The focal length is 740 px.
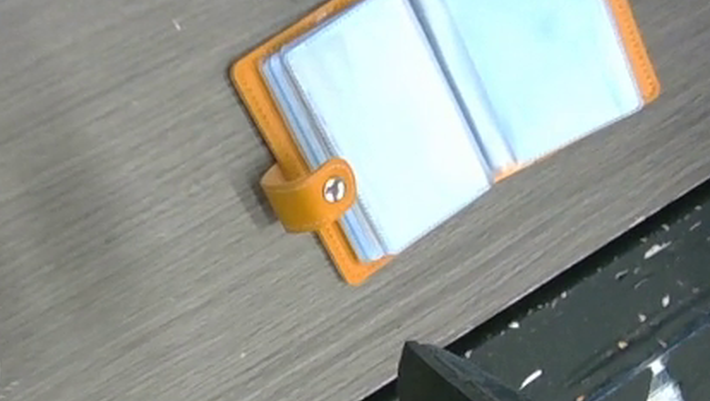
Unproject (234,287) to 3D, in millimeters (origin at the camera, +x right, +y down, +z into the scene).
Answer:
(-48, 34, 289)

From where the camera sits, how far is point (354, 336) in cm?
31.9

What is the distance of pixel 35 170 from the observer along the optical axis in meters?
0.247

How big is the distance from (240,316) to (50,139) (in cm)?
10.1

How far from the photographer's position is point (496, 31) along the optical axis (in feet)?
1.027

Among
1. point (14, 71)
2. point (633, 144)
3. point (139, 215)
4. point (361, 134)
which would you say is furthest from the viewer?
point (633, 144)

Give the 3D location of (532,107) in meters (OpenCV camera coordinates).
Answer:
(0.070, -0.037, 0.325)

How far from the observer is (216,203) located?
11.15 inches

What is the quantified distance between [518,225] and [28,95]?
223 millimetres

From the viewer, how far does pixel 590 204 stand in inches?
14.93

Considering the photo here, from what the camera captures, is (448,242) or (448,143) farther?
(448,242)

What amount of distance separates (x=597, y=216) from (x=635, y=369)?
84 mm

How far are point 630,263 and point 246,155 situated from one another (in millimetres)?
211

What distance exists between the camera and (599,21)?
31.3 cm

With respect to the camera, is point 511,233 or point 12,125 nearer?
point 12,125

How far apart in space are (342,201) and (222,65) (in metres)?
0.068

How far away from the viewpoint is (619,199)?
0.388 metres

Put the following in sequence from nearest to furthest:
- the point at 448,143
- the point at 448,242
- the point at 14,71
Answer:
the point at 14,71
the point at 448,143
the point at 448,242

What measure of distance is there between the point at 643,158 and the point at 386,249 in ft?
0.508

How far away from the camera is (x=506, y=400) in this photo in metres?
0.111

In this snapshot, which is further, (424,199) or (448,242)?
(448,242)

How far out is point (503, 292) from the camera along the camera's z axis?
1.174ft

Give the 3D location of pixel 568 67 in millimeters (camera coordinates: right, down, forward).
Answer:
(82, -51, 319)
